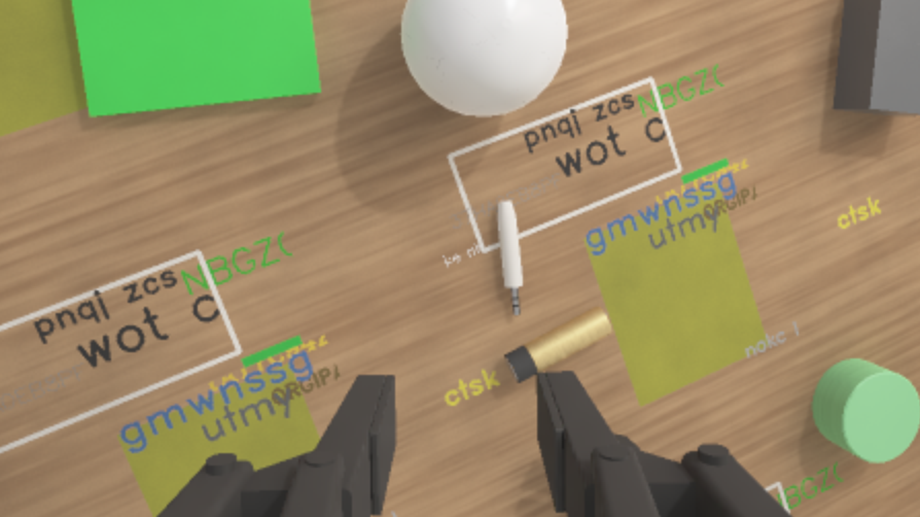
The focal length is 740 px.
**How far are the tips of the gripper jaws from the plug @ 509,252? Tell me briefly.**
Straight-line range from the fingertips to the plug @ 509,252: 17.5cm.

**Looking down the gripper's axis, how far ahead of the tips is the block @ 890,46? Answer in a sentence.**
The fingertips would come level with the block @ 890,46 after a forward move of 19.7cm.

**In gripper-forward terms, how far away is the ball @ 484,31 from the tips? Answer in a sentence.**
Along the gripper's pointing direction, the ball @ 484,31 lies ahead of the fingertips by 11.0cm.

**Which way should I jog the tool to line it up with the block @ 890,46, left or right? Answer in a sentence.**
Horizontally, the block @ 890,46 is offset from the gripper to the right.

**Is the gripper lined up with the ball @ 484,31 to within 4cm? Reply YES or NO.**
NO.

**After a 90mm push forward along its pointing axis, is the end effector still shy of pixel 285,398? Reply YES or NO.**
YES.

